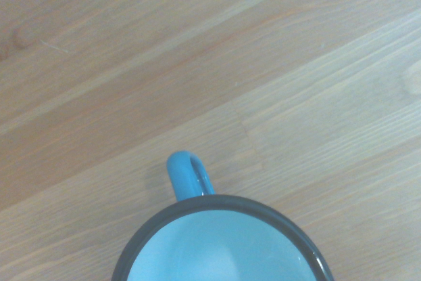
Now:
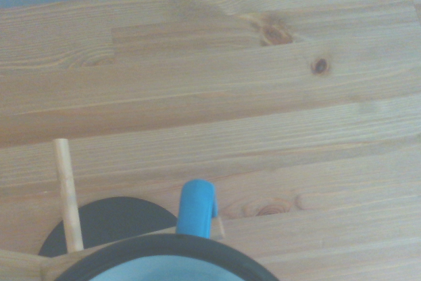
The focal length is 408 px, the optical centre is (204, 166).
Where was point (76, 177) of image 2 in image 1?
out of view
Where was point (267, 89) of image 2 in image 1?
out of view
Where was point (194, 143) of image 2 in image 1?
out of view
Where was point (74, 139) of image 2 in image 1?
out of view
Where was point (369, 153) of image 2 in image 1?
out of view
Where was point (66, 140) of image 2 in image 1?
out of view
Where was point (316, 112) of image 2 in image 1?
out of view
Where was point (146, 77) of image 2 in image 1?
out of view
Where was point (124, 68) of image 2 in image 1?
out of view
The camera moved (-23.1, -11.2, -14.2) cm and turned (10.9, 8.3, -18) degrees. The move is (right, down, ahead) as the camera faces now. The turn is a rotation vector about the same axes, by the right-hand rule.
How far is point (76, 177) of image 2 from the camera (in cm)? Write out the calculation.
In image 1: out of view, so can't triangulate
Depth by eye ≈ 41.2 cm
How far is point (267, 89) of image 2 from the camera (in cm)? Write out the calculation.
In image 1: out of view, so can't triangulate
Depth by eye ≈ 44.3 cm
